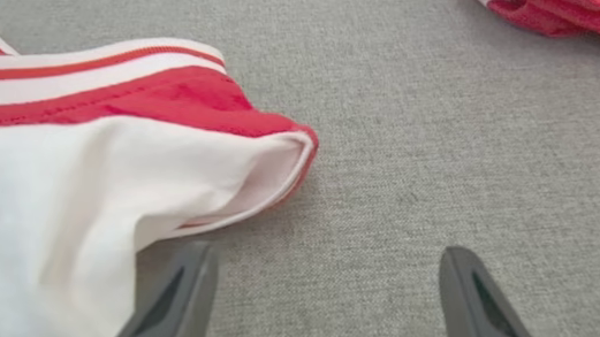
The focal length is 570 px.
<question>Find the depth of the point at <378, 1>. (Unit: mm) A rough figure will do.</question>
<answer>approx. 271 millimetres</answer>
<question>What is the depth value of the point at <377, 8>? (Unit: mm) A rough figure will do.</question>
<answer>approx. 266 millimetres</answer>
<question>At what distance from the camera does the point at <508, 332> appear? (Unit: mm) A rough figure will do.</question>
<answer>approx. 87 millimetres</answer>
<question>Need the farther of the point at <534, 21> and the point at <196, 78> from the camera.</question>
<answer>the point at <534, 21></answer>
<question>From the point at <59, 89>, how far is the point at <196, 78>? (Unit: mm) A rough figure will do.</question>
<answer>approx. 41 millimetres</answer>
